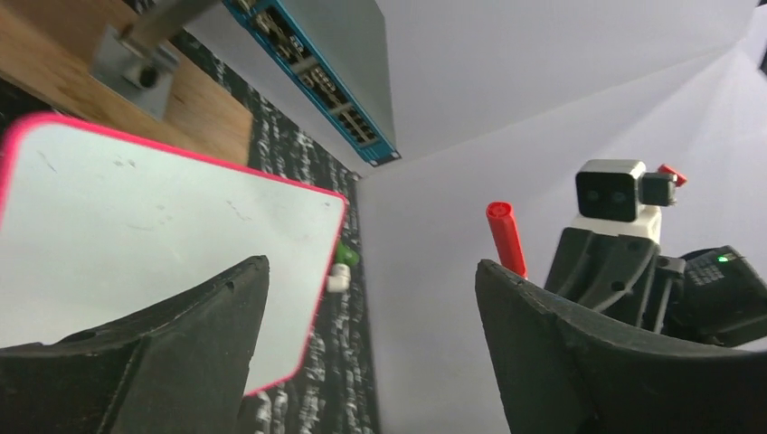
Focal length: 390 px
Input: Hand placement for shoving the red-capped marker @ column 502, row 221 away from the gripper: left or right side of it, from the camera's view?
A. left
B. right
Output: A.
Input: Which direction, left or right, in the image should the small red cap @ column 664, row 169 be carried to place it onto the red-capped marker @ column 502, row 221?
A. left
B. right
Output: A.
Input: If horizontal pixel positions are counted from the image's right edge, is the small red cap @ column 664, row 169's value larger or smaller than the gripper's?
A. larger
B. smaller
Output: B.
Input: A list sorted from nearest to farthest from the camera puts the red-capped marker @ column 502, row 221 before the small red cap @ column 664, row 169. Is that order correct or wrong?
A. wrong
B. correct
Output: B.
